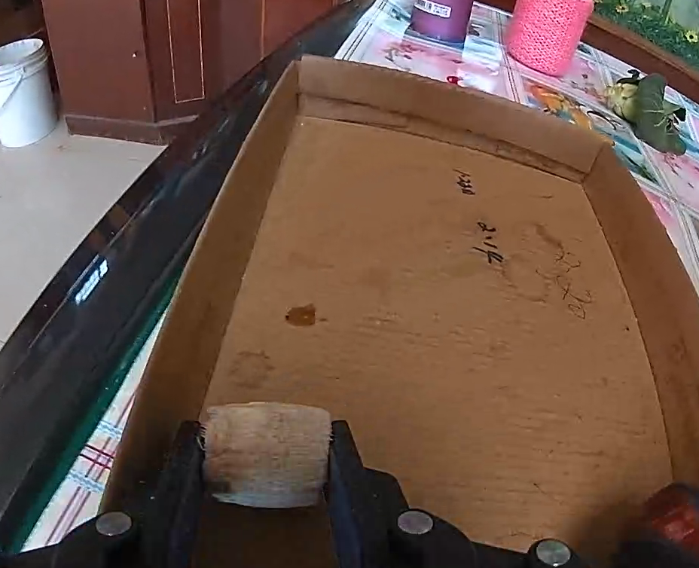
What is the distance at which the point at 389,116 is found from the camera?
0.872 ft

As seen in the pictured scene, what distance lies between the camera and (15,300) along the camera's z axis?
968 millimetres

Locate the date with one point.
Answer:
(678,526)

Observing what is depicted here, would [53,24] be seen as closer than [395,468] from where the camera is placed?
No

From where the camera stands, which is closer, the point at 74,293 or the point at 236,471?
the point at 236,471

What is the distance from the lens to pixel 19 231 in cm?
112.2

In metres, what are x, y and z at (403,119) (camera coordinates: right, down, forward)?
(0.035, -0.099, 0.267)

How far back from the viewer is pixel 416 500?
0.13 meters

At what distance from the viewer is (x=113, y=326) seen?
0.499 ft

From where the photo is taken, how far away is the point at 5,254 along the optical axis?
1.06 m

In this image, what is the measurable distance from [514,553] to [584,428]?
102mm

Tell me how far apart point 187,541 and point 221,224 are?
0.11 metres

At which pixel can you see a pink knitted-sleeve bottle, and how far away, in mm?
(554, 6), 374 mm

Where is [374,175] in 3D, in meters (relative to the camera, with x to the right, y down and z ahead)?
(0.014, -0.056, 0.234)

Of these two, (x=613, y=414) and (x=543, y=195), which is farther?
(x=543, y=195)

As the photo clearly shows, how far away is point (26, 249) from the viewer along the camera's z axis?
42.54 inches

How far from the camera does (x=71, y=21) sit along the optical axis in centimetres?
112.3

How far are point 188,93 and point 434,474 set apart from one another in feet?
5.08

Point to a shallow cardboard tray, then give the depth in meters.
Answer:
(441, 288), 0.188 meters
